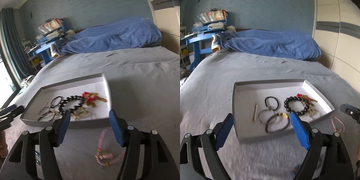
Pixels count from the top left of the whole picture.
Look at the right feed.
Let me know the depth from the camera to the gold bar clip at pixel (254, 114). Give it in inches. Estimated at 8.3 inches.
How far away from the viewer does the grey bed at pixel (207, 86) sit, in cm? Estimated at 26.9 centimeters.
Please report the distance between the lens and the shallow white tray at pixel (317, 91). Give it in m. Estimated at 0.297 meters.
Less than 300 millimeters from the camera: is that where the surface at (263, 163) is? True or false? true
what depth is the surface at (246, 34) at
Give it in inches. 38.6 inches, roughly.
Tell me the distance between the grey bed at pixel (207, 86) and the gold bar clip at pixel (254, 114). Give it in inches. 9.1 inches
